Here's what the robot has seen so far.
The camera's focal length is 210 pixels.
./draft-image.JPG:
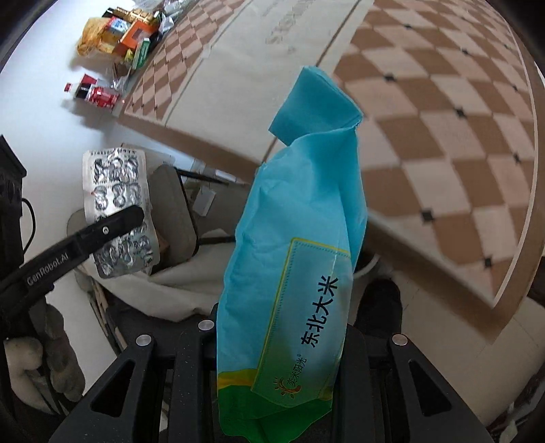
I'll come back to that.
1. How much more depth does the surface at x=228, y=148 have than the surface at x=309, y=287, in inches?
Approximately 6.0 inches
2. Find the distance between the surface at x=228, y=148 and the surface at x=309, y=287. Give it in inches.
Approximately 7.7 inches
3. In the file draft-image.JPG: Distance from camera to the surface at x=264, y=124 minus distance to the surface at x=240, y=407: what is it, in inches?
Approximately 5.2 inches
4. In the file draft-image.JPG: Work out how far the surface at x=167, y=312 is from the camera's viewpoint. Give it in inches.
Approximately 23.7 inches
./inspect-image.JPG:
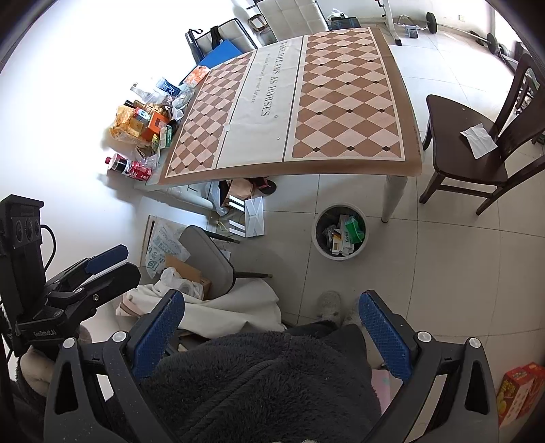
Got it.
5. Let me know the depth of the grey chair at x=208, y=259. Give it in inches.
Approximately 36.1 inches
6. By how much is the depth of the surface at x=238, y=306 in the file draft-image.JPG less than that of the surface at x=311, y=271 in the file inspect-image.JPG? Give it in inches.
42.1 inches
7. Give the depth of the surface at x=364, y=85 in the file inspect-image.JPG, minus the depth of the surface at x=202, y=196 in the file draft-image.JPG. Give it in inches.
-31.1 inches
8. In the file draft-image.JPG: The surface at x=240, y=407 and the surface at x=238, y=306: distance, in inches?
Approximately 1.8 inches
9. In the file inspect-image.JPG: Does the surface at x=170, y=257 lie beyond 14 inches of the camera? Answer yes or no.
Yes
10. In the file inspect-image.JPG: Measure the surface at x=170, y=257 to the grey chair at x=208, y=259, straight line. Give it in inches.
Approximately 7.0 inches
